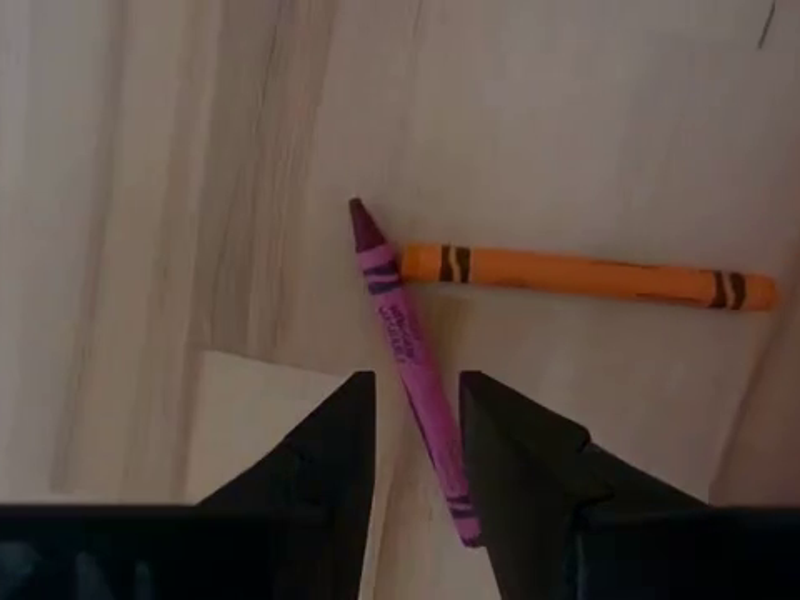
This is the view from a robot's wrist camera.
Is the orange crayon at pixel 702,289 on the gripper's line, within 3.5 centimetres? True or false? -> False
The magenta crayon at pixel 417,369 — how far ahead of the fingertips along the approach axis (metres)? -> Something like 0.021 metres.
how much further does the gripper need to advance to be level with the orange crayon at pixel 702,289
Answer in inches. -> 0.8 inches more.
